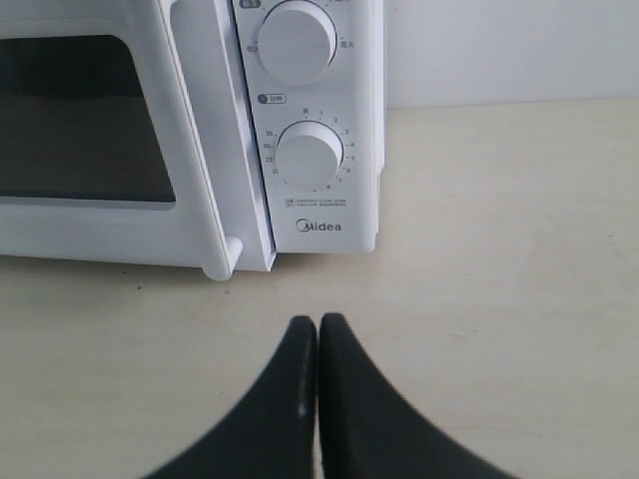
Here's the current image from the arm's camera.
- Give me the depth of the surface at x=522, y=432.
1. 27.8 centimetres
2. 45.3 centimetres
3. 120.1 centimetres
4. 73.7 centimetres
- 1
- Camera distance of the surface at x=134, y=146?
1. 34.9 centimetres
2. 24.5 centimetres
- 1
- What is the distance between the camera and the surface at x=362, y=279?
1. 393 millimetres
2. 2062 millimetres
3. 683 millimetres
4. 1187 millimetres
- 1
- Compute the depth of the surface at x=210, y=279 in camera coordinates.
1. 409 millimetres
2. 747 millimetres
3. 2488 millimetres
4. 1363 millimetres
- 1
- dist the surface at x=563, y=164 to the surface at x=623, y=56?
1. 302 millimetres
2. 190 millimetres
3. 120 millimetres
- 2
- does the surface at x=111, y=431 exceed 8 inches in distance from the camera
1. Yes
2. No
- 1
